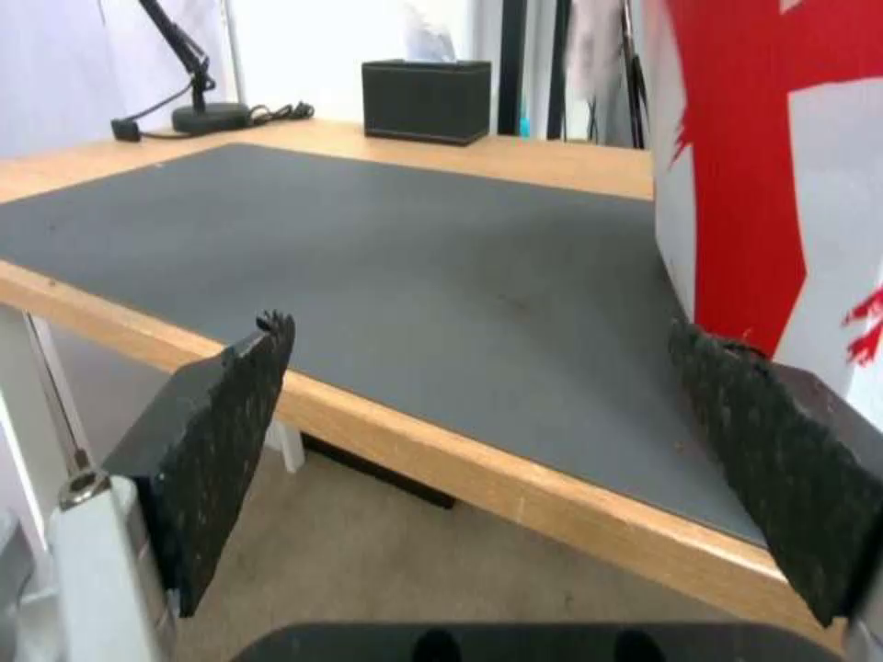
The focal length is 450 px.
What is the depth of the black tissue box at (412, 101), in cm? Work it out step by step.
Physical size ≈ 22.5 cm
Edges: (363, 101), (489, 103)
Apparent size = √((489 - 363)² + (103 - 101)²) = 126 px
Distance from the camera = focal length · physical size / apparent size = 450 · 22.5 / 126 = 80.4 cm
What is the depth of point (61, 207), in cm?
51.4
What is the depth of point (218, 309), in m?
0.341
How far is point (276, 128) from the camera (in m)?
0.884
